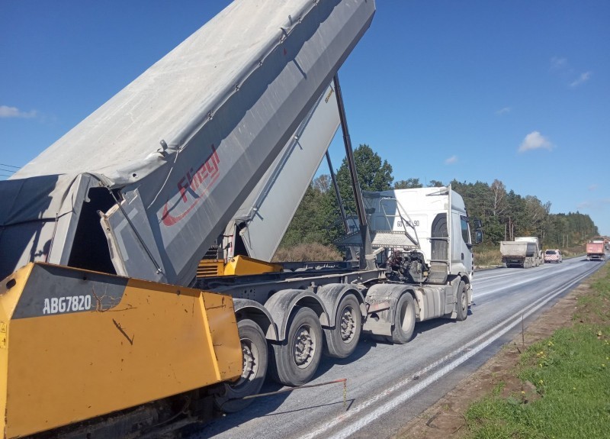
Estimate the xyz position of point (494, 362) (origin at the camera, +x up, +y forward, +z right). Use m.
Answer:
(-2.54, 7.73, 3.38)

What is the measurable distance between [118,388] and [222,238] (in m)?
4.96

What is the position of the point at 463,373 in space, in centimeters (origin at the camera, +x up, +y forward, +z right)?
(-253, 714, 260)

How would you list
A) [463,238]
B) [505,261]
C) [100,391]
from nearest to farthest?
[100,391] < [463,238] < [505,261]

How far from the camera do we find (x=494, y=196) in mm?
76625

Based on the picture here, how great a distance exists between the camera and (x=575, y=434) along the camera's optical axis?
174 inches

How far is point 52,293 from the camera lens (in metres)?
3.06

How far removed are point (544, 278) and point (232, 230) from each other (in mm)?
28263

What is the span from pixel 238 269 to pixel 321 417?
326cm

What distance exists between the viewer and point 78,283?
10.6 ft

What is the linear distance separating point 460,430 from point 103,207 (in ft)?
14.5

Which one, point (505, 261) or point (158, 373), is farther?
point (505, 261)

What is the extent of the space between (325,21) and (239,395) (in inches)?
219

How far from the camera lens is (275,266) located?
8.77 m

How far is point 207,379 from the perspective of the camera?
413 cm

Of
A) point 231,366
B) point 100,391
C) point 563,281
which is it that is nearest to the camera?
point 100,391

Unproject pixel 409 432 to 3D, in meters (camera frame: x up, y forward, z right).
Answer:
(-2.35, 4.79, 1.15)

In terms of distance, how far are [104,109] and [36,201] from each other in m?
2.53

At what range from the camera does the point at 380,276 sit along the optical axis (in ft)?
32.9

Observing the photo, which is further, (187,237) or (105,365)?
(187,237)

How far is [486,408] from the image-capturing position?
5.16m

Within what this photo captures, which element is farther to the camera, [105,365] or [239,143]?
[239,143]

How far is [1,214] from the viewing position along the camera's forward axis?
13.8 ft
